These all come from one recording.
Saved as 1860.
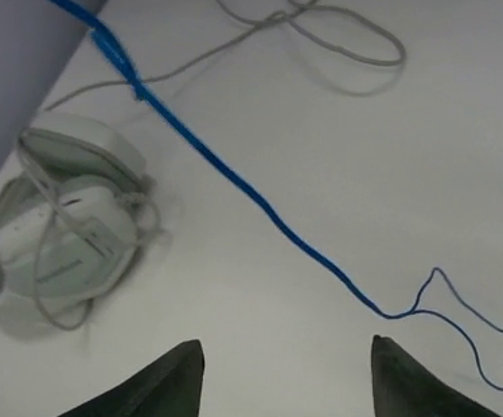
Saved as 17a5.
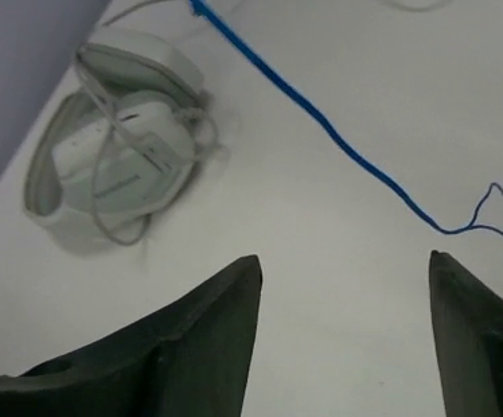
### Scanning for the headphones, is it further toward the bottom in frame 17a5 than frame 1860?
no

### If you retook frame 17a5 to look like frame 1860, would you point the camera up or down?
up

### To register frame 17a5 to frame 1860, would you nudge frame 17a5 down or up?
down

